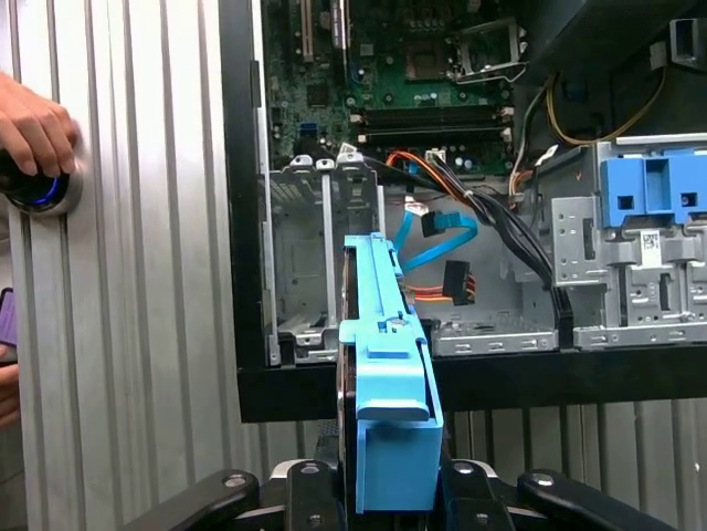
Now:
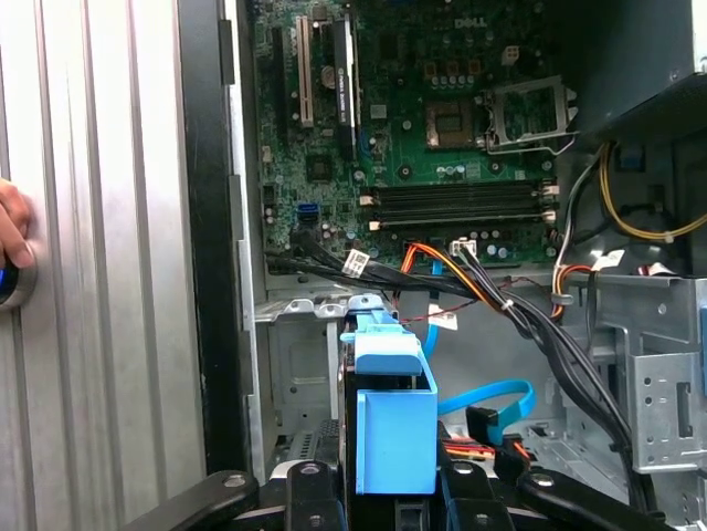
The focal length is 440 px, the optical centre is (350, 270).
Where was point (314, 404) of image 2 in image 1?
[312, 293]
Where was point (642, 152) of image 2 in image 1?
[585, 85]
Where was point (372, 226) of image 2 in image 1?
[360, 138]
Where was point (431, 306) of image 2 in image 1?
[407, 197]
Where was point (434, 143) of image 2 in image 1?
[412, 75]
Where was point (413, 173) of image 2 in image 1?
[395, 99]
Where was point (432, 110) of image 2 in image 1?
[410, 48]
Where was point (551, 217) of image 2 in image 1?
[506, 132]
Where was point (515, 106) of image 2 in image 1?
[479, 46]
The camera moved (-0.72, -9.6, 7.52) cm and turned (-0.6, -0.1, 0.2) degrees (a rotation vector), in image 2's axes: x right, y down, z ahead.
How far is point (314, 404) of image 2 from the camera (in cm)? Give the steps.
In image 1: (312, 293)
Lens distortion: small
Without the rotation = (312, 293) rotated by (0.6, 0.1, -0.2) degrees = (313, 289)
Disparity in y = 289 - 404 = -115 px
Pixels from centre = 289 - 270 = 19 px
Depth = (focal length × move down - pixels from centre × move ahead) / disparity = (440 × (-9.6) - 19 × 7.52) / (-115) = (-4224 - 142.88) / (-115) = -4366.88 / (-115) = 38.0 cm
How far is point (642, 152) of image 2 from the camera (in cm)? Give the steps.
In image 1: (585, 85)
Lens distortion: small
Without the rotation = (585, 85) rotated by (0.6, 0.1, -0.2) degrees = (586, 79)
Disparity in y = 79 - 152 = -73 px
Pixels from centre = 79 - 270 = -191 px
Depth = (focal length × move down - pixels from centre × move ahead) / disparity = (440 × (-9.6) - (-191) × 7.52) / (-73) = (-4224 - (-1436.32)) / (-73) = -2787.68 / (-73) = 38.2 cm
